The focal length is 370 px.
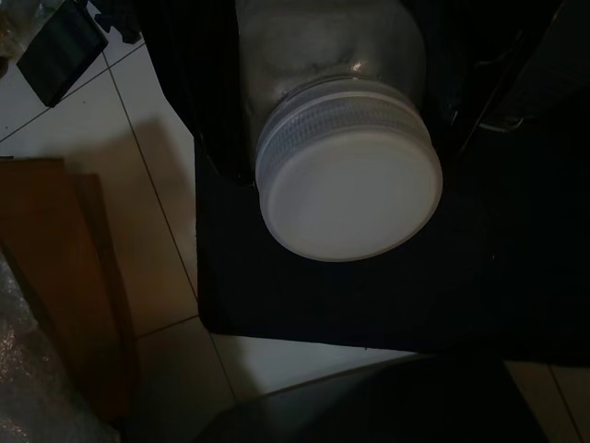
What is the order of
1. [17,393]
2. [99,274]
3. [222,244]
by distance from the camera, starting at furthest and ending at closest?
[222,244] > [99,274] > [17,393]

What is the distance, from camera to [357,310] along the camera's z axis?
69.5 centimetres

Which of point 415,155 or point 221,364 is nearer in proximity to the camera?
point 415,155

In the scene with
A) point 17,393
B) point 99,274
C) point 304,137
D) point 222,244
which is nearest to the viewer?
point 304,137

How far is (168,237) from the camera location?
0.816m

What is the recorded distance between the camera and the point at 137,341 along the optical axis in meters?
0.855

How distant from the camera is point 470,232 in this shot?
0.630 meters

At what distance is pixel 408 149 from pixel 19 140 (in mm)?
1147

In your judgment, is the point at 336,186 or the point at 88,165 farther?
the point at 88,165

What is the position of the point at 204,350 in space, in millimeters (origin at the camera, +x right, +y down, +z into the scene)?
(-202, 267, 808)

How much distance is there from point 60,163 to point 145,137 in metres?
0.204

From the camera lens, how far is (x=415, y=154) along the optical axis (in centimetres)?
6.2

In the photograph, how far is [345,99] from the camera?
0.063 meters

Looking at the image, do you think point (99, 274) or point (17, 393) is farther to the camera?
point (99, 274)

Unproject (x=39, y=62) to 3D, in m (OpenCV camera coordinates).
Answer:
(-0.612, -0.400, 0.865)

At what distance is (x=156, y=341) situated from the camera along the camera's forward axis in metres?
0.843

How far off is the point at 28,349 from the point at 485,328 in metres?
0.712

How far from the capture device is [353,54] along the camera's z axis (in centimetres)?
6.9

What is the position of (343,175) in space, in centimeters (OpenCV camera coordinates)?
(0.8, -0.9, 6.4)

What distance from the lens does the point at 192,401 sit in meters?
0.829

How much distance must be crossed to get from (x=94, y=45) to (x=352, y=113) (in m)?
0.977

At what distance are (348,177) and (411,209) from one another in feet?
0.049

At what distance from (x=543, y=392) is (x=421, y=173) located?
0.748 m
